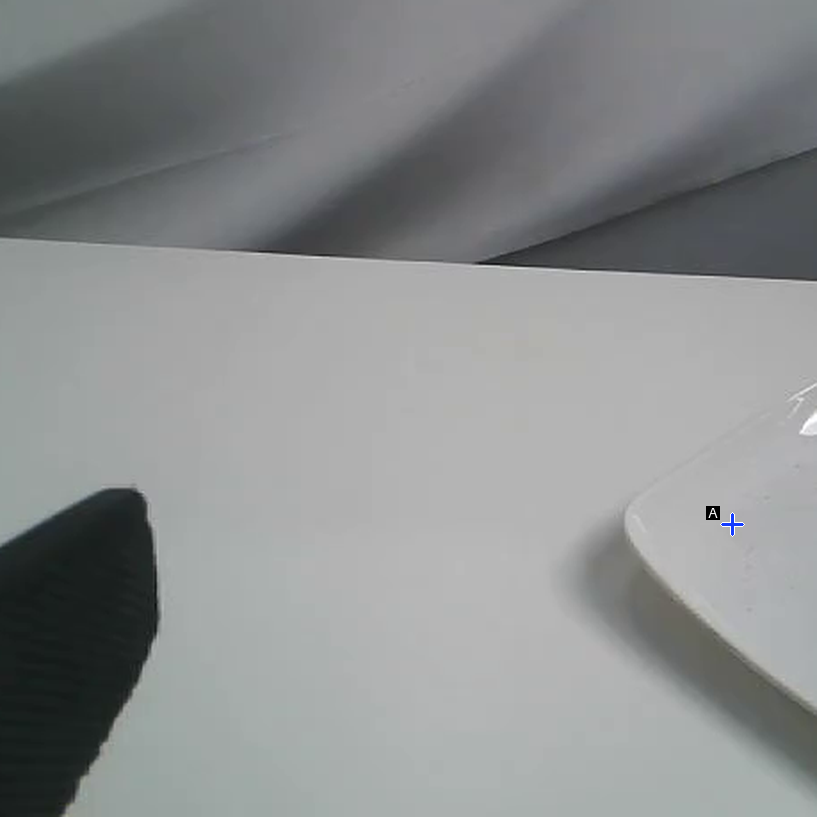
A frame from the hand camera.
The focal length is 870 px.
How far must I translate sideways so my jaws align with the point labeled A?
0.107 m right
